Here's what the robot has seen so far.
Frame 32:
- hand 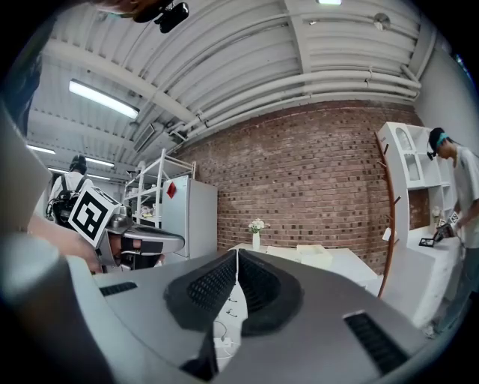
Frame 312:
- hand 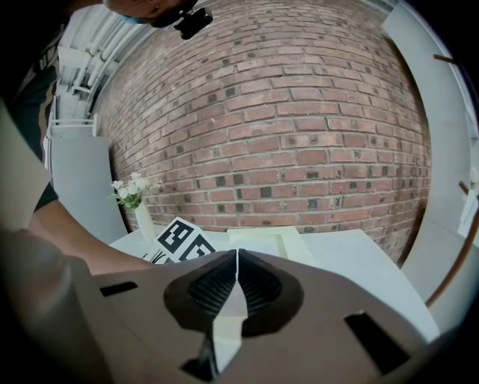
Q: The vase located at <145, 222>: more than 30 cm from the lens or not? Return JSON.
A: {"result": true}
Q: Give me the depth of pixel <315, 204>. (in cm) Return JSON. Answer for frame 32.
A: {"result_cm": 102.9}
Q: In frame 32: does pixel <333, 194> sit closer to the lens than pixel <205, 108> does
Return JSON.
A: {"result": true}
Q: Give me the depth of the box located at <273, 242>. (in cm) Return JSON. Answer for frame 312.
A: {"result_cm": 34.0}
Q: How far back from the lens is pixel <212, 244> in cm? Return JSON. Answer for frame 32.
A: {"result_cm": 135.5}
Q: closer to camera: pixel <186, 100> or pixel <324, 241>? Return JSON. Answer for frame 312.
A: {"result": "pixel <324, 241>"}
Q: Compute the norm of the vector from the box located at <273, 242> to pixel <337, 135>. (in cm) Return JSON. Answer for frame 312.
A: {"result_cm": 43.5}
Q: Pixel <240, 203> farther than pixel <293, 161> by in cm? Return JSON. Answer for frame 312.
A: {"result_cm": 8.7}
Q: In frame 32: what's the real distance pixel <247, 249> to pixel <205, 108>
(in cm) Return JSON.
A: {"result_cm": 224.7}
